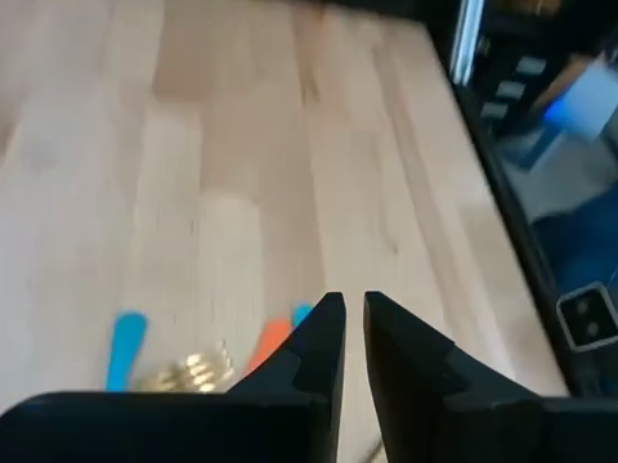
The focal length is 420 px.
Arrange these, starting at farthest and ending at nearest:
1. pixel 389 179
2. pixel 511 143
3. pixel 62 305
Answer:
pixel 511 143 → pixel 389 179 → pixel 62 305

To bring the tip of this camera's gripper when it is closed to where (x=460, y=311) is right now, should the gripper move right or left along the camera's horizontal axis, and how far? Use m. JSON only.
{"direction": "right", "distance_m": 0.110}

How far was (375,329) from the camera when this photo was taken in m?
0.089

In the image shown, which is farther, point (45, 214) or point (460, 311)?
point (460, 311)

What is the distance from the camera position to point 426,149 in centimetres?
42.6

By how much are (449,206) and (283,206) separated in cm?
16.0

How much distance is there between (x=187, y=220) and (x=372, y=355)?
248mm

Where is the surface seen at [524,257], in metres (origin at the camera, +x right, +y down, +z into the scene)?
(0.196, 0.024, 0.375)

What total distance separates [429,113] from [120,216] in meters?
0.334

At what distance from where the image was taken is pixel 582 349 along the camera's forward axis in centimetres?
31.2

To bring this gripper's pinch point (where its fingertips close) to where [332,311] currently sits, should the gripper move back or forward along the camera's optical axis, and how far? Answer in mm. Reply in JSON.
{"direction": "back", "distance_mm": 18}

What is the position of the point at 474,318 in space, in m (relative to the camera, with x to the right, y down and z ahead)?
(0.133, 0.070, 0.331)

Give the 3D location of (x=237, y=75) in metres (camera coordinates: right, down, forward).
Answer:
(-0.070, -0.154, 0.411)

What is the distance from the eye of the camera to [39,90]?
342 mm

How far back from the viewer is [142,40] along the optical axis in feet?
1.321

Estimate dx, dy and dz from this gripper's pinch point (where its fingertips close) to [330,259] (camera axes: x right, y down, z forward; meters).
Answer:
(0.006, 0.001, 0.217)

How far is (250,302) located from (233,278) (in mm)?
22

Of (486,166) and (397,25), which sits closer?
(486,166)

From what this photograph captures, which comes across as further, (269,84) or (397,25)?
(397,25)

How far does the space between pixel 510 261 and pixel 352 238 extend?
0.496 feet

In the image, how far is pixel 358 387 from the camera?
0.915ft

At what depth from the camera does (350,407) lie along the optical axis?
0.271 meters

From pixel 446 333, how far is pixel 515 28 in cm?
47.7

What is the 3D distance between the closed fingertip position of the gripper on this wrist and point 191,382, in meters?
0.183

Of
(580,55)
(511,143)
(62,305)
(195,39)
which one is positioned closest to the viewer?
(62,305)

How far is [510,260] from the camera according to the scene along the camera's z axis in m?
0.374

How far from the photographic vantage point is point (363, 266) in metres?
0.331
